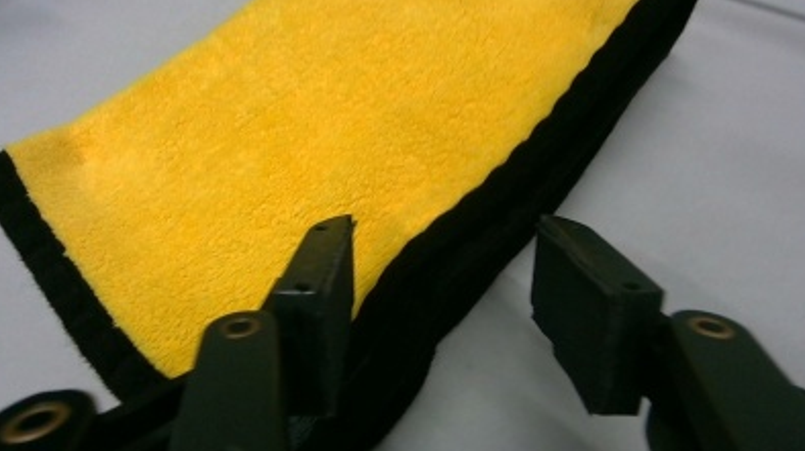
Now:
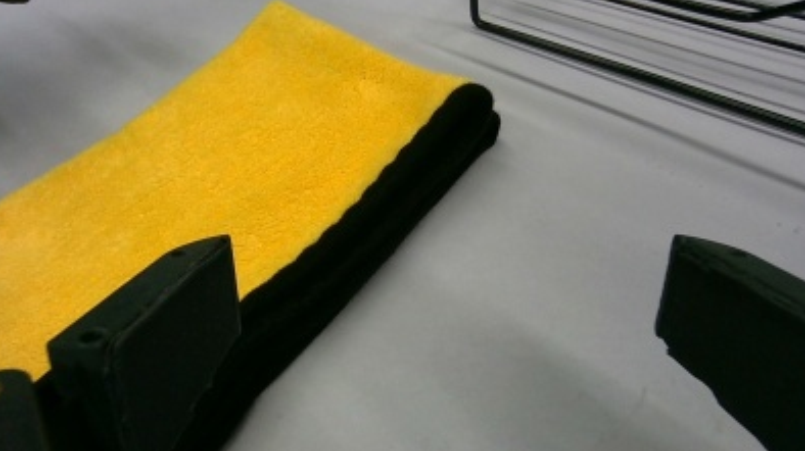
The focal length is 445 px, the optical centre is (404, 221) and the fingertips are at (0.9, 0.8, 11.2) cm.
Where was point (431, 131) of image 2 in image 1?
[626, 33]
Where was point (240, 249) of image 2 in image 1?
[399, 172]
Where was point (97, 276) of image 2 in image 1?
[224, 202]
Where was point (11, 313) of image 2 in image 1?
[130, 244]
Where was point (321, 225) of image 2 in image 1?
[502, 143]
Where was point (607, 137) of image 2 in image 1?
[803, 49]
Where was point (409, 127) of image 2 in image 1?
[585, 31]
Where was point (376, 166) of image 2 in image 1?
[558, 75]
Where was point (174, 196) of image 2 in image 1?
[299, 111]
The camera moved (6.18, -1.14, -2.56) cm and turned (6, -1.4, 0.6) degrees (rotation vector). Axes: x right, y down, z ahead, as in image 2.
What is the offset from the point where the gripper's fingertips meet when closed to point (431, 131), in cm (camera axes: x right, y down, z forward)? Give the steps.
Same point in image 1: (626, 33)
Lens distortion: small
With the camera's turn undone = (626, 33) rotated by (-6, 1.4, -0.6) degrees = (629, 82)
Disparity in x = 629 - 431 = 198 px
Pixels from centre = 629 - 404 = 225 px
Depth = (focal length · move right - pixels from centre · move ahead) / disparity = (445 · 6.18 - 225 · (-2.56)) / 198 = (2750.1 - (-576)) / 198 = 3326.1 / 198 = 16.8 cm
Right of the camera = (x - centre x) · depth / focal length = (431 - 404) · 16.8 / 445 = 1.0 cm
Down from the camera = (y - centre y) · depth / focal length = (131 - 221) · 16.8 / 445 = -3.4 cm
From the fingertips = (right, down, depth) - fingertips = (1.0, -3.4, 16.8) - (0.9, 0.8, 11.2) = (0.1, -4.2, 5.6) cm
Between the fingers? no
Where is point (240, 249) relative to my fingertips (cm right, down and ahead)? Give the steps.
Same point in image 1: (399, 172)
Lens distortion: small
With the camera's turn undone = (399, 172) rotated by (-6, 1.4, -0.6) degrees = (410, 219)
Disparity in x = 410 - 240 = 170 px
Pixels from centre = 410 - 404 = 6 px
Depth = (focal length · move right - pixels from centre · move ahead) / disparity = (445 · 6.18 - 6 · (-2.56)) / 170 = (2750.1 - (-15.36)) / 170 = 2765.46 / 170 = 16.3 cm
Right of the camera = (x - centre x) · depth / focal length = (240 - 404) · 16.3 / 445 = -6.0 cm
Down from the camera = (y - centre y) · depth / focal length = (249 - 221) · 16.3 / 445 = 1.0 cm
From the fingertips = (right, down, depth) - fingertips = (-6.0, 1.0, 16.3) - (0.9, 0.8, 11.2) = (-6.9, 0.2, 5.1) cm
Between the fingers? no
